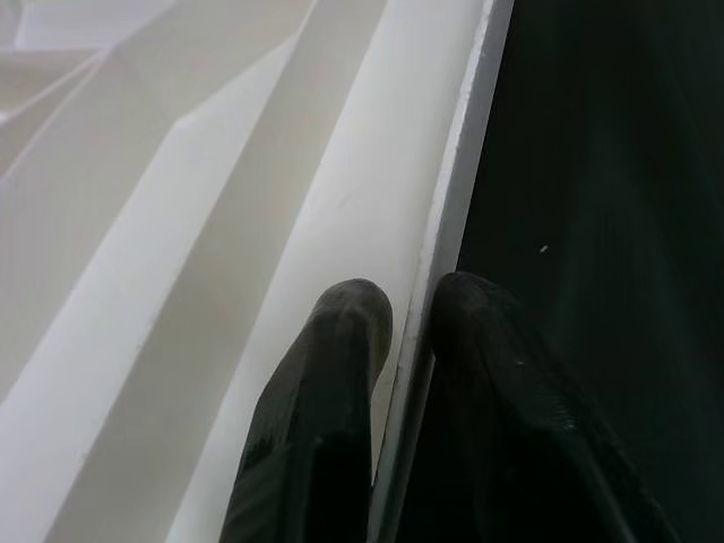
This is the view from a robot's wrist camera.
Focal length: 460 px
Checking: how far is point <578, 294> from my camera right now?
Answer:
12.4 cm.
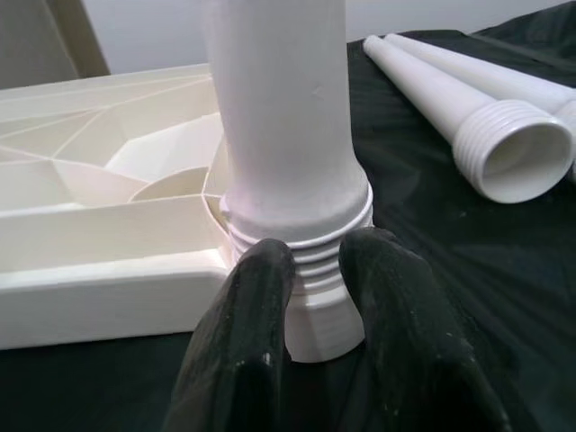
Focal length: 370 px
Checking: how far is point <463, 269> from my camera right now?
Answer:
15.9 cm.
